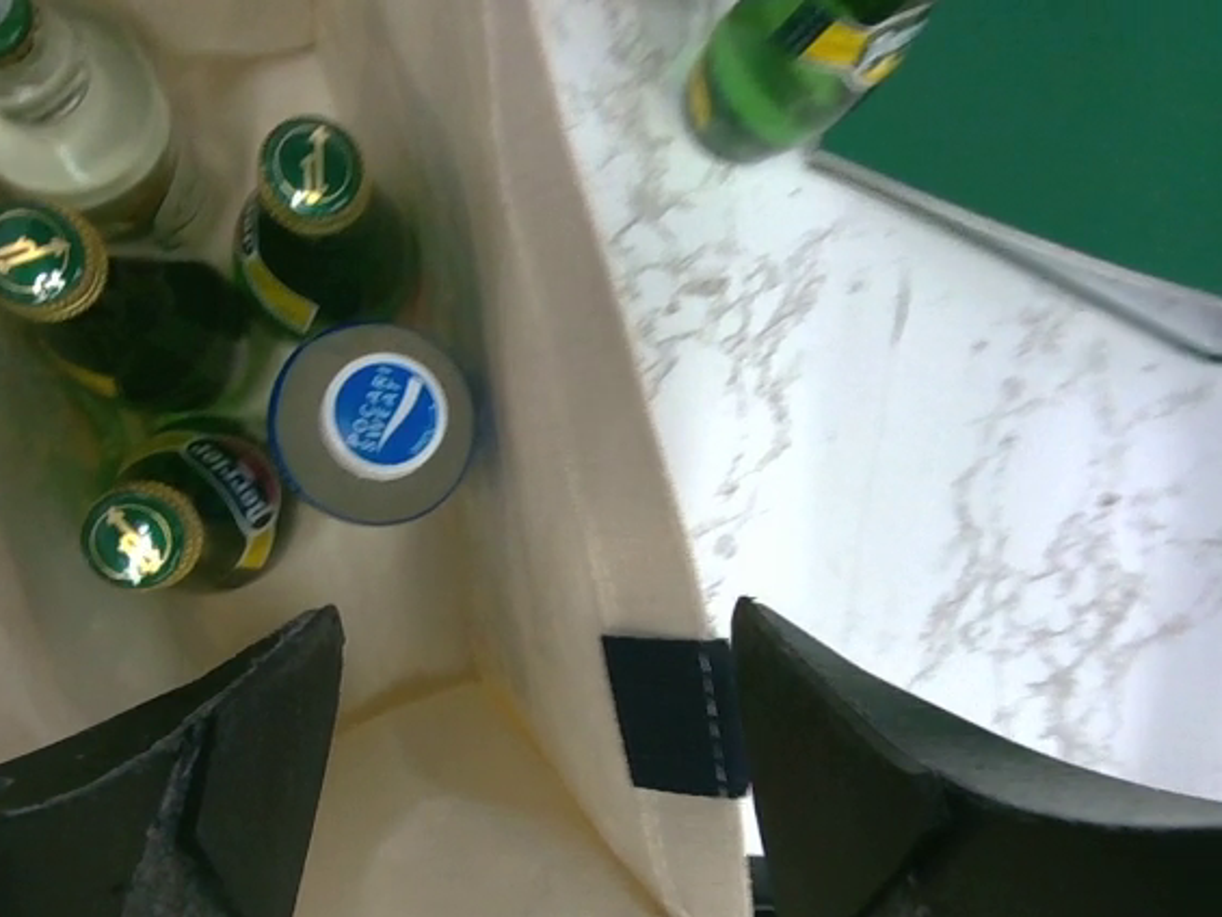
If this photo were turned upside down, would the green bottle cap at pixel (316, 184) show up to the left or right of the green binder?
Right
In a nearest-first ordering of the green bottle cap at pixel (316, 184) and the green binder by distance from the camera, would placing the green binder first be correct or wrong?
Wrong
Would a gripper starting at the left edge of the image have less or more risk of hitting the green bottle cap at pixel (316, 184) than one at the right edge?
More
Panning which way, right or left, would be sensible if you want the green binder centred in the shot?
Right
